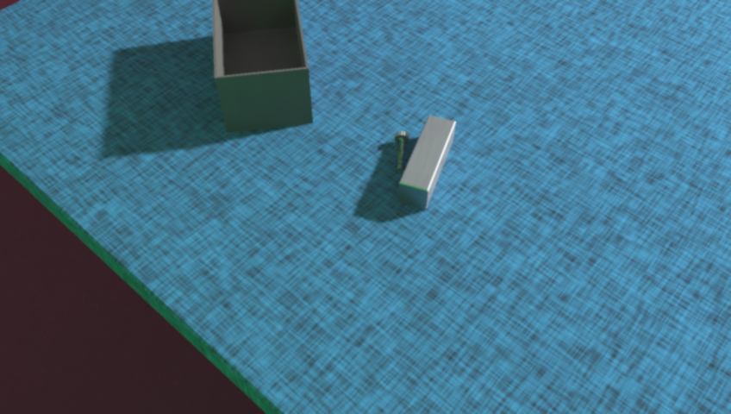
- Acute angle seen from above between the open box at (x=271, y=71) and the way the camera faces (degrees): 9
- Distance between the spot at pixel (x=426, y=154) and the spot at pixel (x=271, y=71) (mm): 137
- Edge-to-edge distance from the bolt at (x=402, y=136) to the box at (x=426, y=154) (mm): 6
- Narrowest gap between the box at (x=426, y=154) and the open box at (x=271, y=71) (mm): 95
